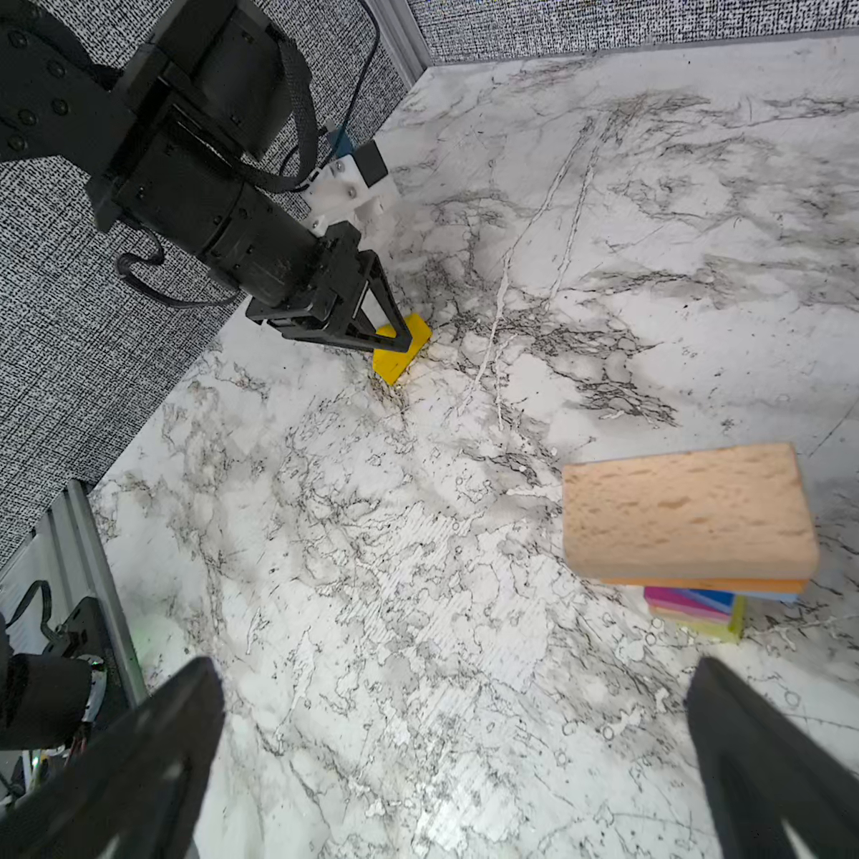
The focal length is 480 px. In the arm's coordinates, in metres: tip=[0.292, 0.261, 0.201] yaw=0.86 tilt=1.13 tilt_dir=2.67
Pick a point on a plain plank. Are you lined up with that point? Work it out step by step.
Plain plank: pixel (689, 521)
Going straight down, the gripper lands at: (627, 731)
Gap right in the picture ≈ 0.051 m
Gap up in the picture ≈ 0.036 m
Picture right, in the arm's axes = (cos(yaw), sin(yaw)) = (cos(0.86), sin(0.86)) = (0.652, 0.758)
Picture up, in the arm's axes = (-sin(yaw), cos(yaw)) = (-0.758, 0.652)
Move = gap right * picture right + gap up * picture up = 0.051 * (0.652, 0.758) + 0.036 * (-0.758, 0.652) = (0.006, 0.062) m
Target = tip + move = (0.292, 0.261) + (0.006, 0.062) = (0.298, 0.323) m
Distance to move = sqrt(0.006^2 + 0.062^2) = 0.062 m
Lined up (within 0.02 m)? 0.062 >= 0.02, so no
